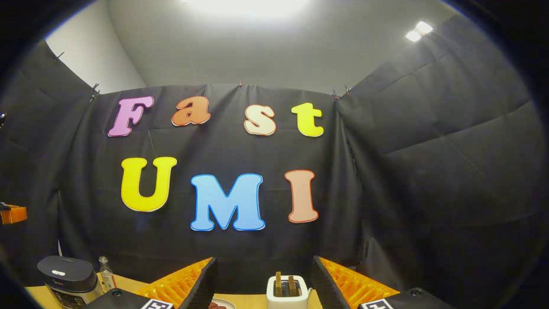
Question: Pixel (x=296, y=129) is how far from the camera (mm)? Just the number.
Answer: 1236

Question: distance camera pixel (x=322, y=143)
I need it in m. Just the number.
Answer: 1.230

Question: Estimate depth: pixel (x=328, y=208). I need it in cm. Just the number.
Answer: 102.7

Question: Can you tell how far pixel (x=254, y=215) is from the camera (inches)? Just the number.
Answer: 36.1

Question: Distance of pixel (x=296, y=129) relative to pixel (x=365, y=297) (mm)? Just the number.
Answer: 1204

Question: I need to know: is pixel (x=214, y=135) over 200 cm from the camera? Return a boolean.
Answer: False

